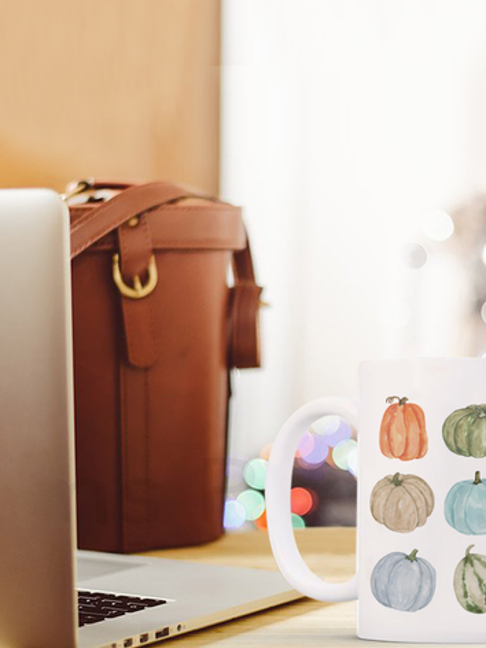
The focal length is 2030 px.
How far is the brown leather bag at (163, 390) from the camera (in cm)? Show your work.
Endpoints: (156, 182), (168, 549)
Actual span ≈ 16.9 cm
Span in pixels = √((168 − 156)² + (549 − 182)²) = 367 px
Depth = focal length × actual span / span in pixels = 2030 × 16.9 / 367 = 93.5 cm
